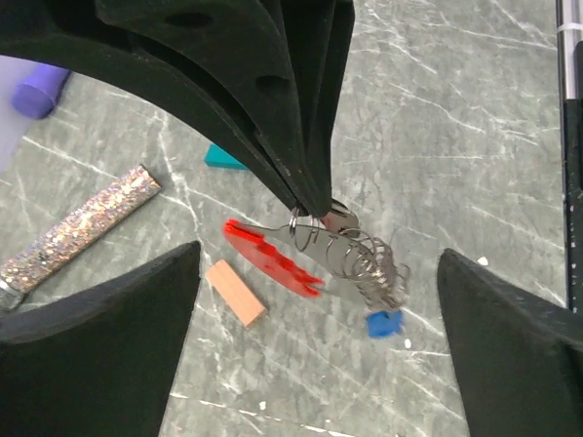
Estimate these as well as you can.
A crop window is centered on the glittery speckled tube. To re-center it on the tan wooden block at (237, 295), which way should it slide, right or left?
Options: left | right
right
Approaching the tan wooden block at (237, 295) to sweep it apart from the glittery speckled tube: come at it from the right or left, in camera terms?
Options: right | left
left
